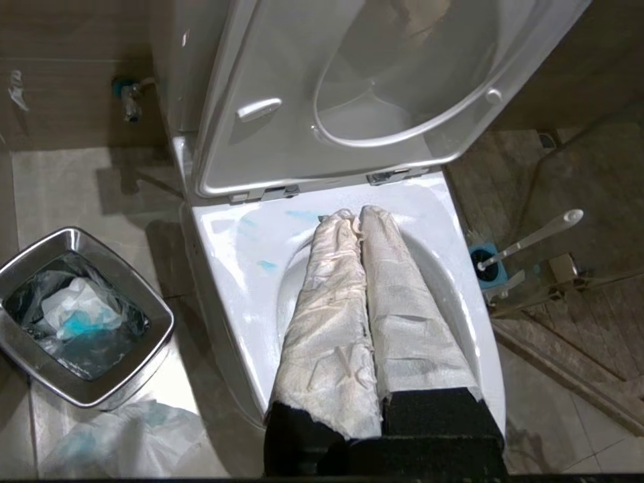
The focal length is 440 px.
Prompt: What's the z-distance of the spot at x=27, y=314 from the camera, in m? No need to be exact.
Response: 0.63 meters

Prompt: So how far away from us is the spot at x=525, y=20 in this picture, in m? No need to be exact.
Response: 0.43 meters

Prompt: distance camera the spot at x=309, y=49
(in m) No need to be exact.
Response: 0.36 meters

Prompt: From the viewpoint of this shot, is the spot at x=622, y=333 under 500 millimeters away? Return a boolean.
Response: false

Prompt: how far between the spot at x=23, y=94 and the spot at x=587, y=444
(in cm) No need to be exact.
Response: 150 centimeters

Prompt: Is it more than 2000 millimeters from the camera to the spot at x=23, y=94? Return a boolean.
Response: false

